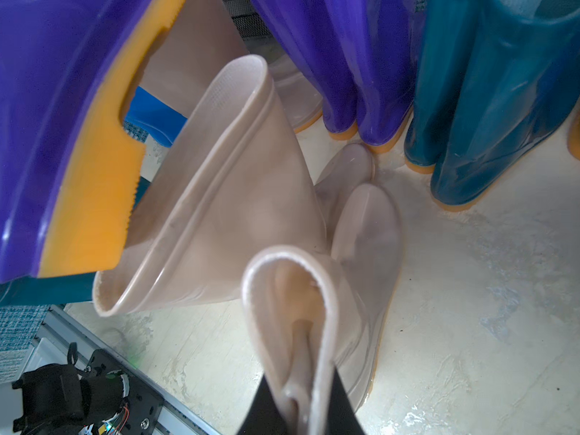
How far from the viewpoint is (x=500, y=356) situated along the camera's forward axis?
26.8 cm

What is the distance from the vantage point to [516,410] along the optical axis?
251mm

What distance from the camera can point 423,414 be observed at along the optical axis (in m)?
0.28

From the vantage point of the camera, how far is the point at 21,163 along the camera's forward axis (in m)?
0.10

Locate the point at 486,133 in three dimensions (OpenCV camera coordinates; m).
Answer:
(0.141, -0.056, 0.169)

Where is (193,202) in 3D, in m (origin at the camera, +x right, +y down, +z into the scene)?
(-0.056, -0.008, 0.145)

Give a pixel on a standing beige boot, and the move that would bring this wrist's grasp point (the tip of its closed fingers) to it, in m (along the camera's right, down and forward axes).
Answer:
[226,203], offset (-0.046, -0.058, 0.068)

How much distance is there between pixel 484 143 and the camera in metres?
0.18

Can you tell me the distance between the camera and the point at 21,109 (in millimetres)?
101

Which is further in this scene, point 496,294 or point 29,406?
point 29,406

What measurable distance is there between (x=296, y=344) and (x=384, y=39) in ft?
0.87

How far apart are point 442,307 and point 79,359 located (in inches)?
26.82

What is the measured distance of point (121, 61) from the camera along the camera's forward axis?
0.11 m

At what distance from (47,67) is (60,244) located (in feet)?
0.23

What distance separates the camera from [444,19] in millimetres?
155

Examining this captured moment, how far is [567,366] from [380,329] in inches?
7.35

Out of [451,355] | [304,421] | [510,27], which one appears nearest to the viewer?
[304,421]

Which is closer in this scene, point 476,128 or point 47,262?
point 47,262
